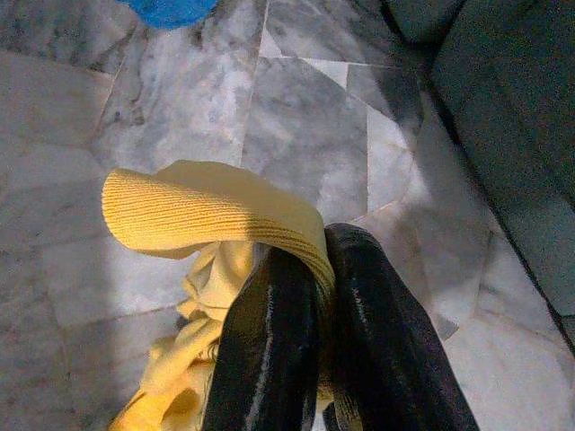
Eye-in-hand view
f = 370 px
Operator: Distance from camera to pixel [507, 290]: does it exceed 0.6m?
Robot: yep
Operator: How far is pixel [24, 217] from me, looking through this camera, in meters?
Robot: approx. 0.631m
Operator: Estimate depth: pixel [91, 334]. Answer in meters.
Robot: approx. 0.583m
Operator: distance from camera to pixel [206, 26], in meters?
Robot: approx. 0.919m
